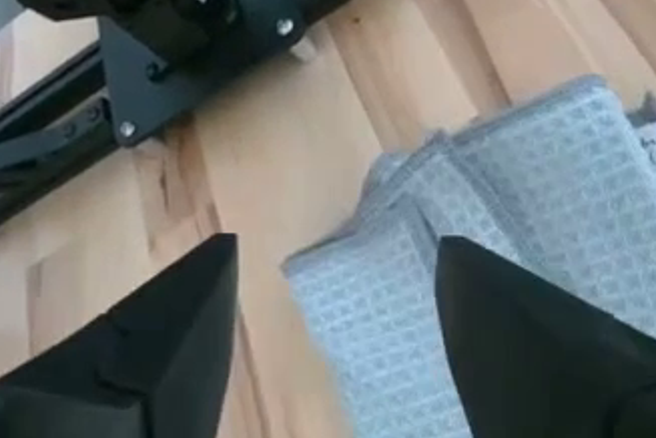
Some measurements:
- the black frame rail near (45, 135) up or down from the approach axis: Down.
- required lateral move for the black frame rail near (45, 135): Left.
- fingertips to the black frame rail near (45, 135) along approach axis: 275 millimeters.
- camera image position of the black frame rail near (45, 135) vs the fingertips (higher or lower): Higher.
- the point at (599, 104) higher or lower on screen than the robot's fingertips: Higher.
